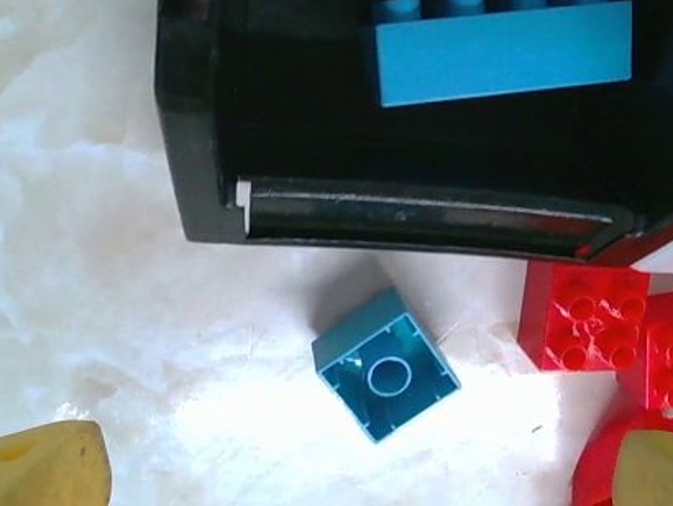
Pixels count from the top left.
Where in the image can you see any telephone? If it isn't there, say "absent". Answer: absent
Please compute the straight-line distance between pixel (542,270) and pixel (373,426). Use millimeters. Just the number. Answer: 70
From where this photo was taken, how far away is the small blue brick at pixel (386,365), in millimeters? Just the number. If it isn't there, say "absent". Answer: 194
